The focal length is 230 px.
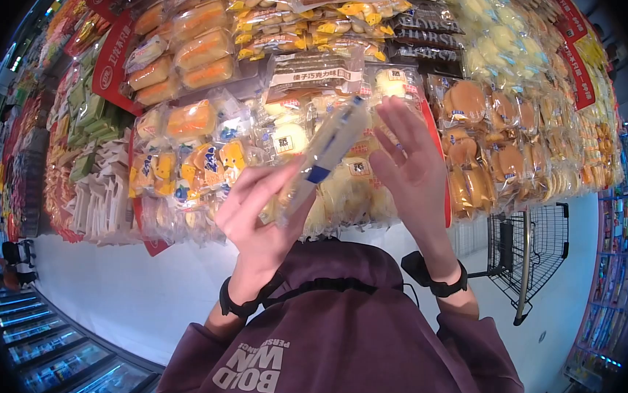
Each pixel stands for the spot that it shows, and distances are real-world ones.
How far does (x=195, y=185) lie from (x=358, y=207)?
0.265 metres

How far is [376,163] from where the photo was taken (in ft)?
0.622

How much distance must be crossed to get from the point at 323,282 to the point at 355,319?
0.458 feet

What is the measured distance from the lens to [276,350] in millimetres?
199

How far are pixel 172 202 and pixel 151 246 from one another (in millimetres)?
147

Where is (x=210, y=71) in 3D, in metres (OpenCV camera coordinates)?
(-0.175, -0.212, 0.311)

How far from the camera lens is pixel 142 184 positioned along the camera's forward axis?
31.3 cm

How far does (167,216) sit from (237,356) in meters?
0.291

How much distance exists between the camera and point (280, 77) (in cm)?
31.5

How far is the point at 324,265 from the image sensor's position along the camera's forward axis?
0.416 meters

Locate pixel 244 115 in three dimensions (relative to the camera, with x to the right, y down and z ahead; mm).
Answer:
(-122, -144, 369)

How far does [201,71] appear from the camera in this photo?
1.012 feet

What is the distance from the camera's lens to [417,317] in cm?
23.9

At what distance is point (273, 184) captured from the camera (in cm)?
18.0

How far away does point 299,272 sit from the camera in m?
0.433

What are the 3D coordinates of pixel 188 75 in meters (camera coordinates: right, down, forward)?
(-0.220, -0.214, 0.310)
